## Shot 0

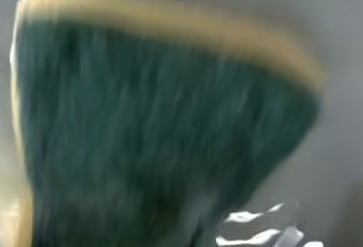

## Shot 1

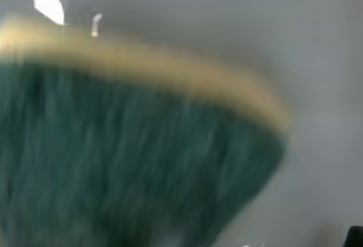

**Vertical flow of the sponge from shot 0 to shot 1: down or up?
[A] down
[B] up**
A

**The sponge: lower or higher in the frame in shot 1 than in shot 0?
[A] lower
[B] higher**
A

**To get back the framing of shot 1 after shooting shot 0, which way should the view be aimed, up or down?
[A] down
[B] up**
B

